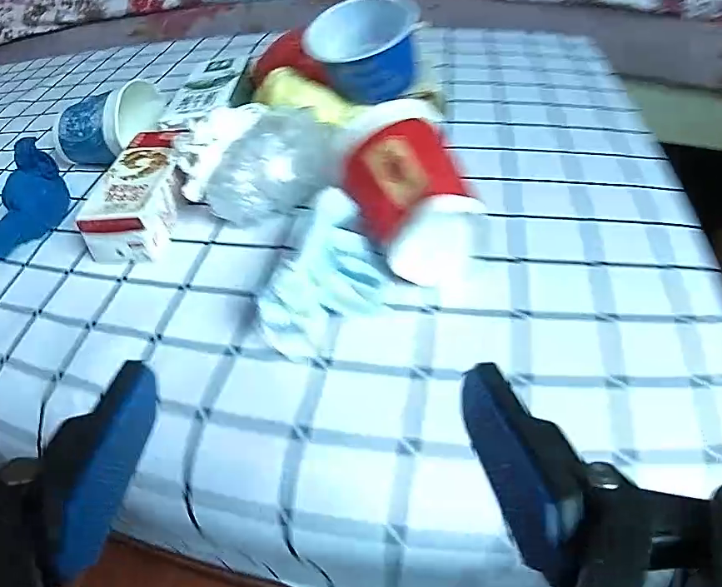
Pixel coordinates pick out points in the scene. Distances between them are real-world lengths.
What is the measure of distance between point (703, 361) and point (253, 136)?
28.1 centimetres

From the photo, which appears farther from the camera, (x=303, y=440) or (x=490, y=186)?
(x=490, y=186)

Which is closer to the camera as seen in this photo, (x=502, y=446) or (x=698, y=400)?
(x=502, y=446)

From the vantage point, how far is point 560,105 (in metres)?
0.389

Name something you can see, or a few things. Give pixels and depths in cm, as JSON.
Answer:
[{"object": "blue-white cup", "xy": [102, 128], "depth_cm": 33.6}, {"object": "checked table", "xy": [550, 325], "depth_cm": 23.6}, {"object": "blue bowl", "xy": [367, 57], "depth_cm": 31.7}, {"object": "blue cloth", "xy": [22, 211], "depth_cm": 30.1}, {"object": "white wrapper", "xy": [317, 284], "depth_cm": 24.2}, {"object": "red-and-white carton", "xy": [135, 205], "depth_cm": 28.0}]

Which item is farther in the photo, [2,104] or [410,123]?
[2,104]

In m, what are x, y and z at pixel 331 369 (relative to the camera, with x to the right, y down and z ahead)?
(-0.013, 0.035, 0.232)

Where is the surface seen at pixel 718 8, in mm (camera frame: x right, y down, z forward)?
(500, -357, 486)

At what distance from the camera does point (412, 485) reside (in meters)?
0.192

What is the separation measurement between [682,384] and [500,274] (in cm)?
11.2

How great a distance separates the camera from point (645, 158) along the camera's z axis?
0.326 metres

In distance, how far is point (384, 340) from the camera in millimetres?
241

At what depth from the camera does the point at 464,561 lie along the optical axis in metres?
0.188

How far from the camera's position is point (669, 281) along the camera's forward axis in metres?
0.245

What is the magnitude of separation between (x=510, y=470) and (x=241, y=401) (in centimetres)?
15.7

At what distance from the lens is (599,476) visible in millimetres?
78

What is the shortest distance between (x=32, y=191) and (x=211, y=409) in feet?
0.723

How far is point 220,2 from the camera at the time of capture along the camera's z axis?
604 mm
